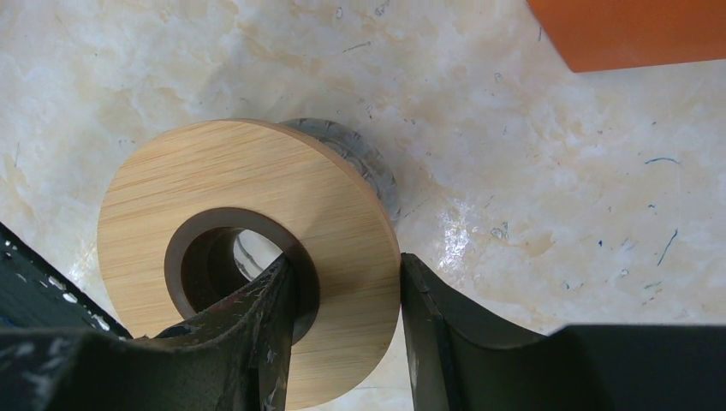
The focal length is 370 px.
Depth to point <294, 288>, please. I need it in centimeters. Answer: Depth: 13.0 cm.
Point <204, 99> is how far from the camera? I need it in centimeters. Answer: It's 24.3 cm away.
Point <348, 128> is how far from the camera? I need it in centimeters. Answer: Its depth is about 23.5 cm.
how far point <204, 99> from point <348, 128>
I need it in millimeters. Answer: Somewhere around 98 mm.
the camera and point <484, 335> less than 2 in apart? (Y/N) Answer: N.
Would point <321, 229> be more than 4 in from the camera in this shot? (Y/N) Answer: Y.
